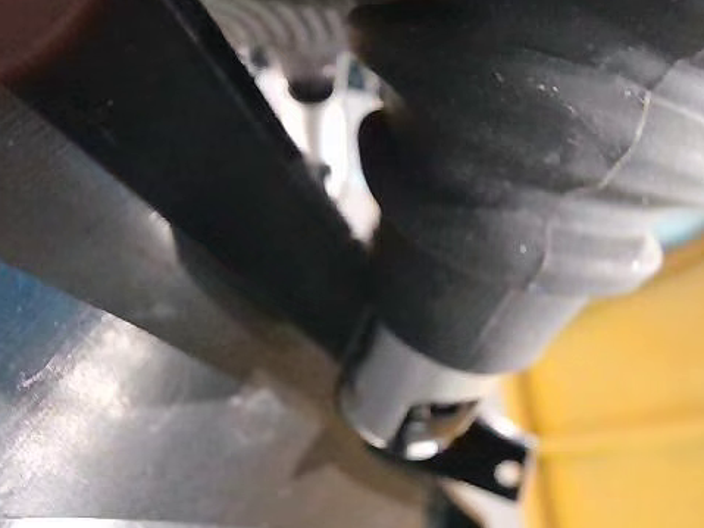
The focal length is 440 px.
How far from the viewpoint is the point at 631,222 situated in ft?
0.20

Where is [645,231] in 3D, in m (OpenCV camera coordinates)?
(0.043, -0.005, 0.067)

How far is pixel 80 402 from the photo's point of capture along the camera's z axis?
7.5 centimetres

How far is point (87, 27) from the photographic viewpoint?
6.7cm

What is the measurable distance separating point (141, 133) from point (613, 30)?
0.229 feet

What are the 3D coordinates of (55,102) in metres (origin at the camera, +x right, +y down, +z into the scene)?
(-0.045, -0.025, 0.068)

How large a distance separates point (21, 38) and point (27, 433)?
0.06m

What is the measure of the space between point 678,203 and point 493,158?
0.03m

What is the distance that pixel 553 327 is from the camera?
0.07 metres

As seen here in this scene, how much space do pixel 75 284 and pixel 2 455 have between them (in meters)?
0.03

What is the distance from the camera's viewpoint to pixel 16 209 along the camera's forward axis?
0.229 ft

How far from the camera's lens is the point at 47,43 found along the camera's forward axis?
0.06m

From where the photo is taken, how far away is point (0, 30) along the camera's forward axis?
0.06 metres

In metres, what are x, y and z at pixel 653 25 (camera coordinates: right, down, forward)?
(0.036, -0.029, 0.056)

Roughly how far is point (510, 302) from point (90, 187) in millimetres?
68

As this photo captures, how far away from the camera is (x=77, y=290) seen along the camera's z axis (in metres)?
0.07

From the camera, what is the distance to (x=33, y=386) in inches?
2.70
